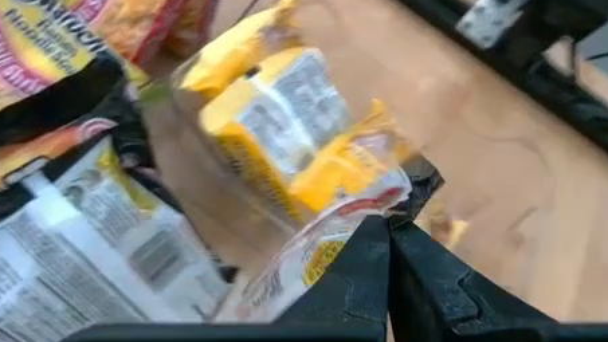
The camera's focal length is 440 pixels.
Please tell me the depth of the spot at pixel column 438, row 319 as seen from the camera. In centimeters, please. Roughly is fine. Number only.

6

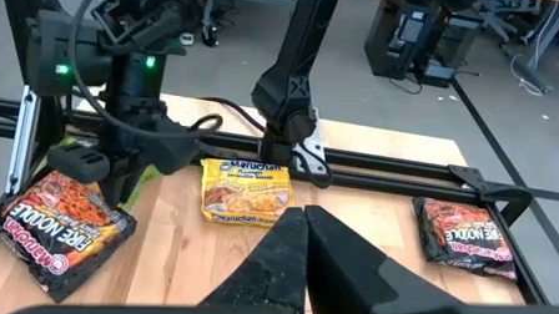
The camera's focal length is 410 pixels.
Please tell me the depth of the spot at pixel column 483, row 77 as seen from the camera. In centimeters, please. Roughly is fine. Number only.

313

